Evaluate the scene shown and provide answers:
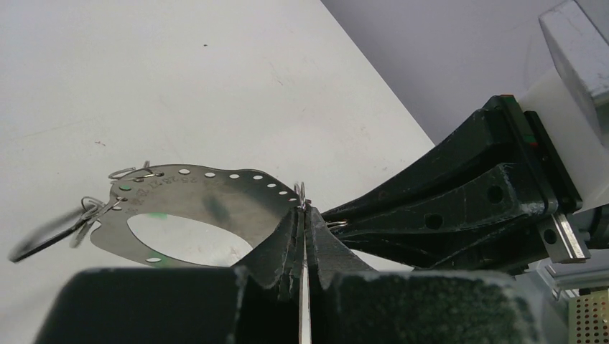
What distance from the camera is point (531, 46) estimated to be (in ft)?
1.93

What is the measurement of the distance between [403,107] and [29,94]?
2.294ft

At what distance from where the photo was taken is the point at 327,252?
0.293ft

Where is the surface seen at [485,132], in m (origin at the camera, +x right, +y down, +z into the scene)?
(0.074, -0.018, 0.129)

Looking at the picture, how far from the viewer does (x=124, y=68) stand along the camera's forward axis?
1.514ft

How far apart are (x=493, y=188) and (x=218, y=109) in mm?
454

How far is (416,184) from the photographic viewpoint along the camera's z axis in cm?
15.2

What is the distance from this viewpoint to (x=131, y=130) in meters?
0.42

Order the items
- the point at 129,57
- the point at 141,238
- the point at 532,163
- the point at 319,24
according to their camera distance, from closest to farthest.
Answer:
the point at 532,163 → the point at 141,238 → the point at 129,57 → the point at 319,24

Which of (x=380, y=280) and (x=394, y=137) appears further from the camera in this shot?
(x=394, y=137)

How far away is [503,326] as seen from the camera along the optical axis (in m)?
0.03

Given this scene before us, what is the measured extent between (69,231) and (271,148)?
11.44 inches

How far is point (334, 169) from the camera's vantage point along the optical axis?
56.1cm

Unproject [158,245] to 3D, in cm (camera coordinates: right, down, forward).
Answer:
(-18.0, 8.5, 37.2)

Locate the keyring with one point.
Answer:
(208, 189)

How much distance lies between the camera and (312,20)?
756mm

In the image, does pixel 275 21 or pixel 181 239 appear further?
pixel 275 21

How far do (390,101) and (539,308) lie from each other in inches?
21.67
